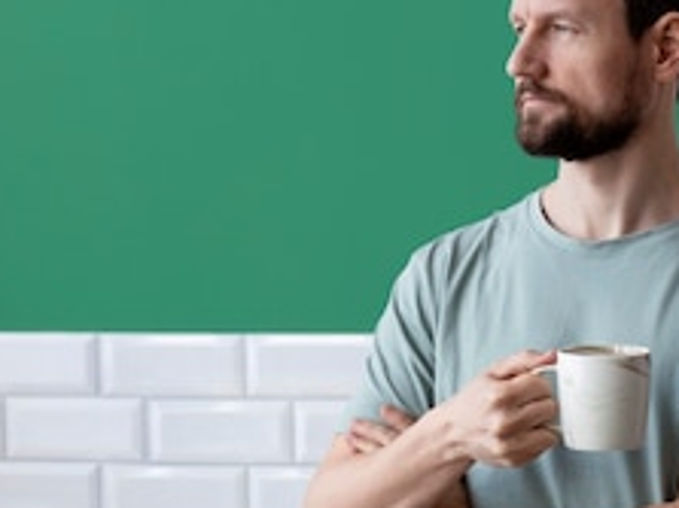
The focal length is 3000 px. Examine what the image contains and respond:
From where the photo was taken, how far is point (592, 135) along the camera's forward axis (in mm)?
3395

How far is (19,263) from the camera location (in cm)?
456

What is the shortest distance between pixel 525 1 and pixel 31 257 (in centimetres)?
135

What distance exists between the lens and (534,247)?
3488 mm

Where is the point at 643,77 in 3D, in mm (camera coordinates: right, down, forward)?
(344, -199, 3414)

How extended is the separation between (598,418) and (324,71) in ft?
4.48

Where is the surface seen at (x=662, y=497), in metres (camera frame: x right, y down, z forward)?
(0.36, 0.27, 3.39)

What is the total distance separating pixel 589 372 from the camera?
3.21 m

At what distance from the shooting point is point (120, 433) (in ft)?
14.8

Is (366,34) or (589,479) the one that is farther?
(366,34)

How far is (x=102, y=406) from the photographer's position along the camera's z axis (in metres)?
4.53

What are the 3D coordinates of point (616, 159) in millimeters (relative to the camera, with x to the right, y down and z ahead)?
(316, -107, 3440)

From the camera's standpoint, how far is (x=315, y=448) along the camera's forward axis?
4460 mm

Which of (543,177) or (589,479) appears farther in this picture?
(543,177)

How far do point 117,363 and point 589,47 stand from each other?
1343 mm

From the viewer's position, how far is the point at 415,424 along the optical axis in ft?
11.2

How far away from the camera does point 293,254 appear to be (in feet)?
14.7

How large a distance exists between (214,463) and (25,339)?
0.35 m

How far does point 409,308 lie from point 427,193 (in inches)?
35.0

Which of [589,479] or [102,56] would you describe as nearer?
[589,479]

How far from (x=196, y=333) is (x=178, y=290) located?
0.23ft
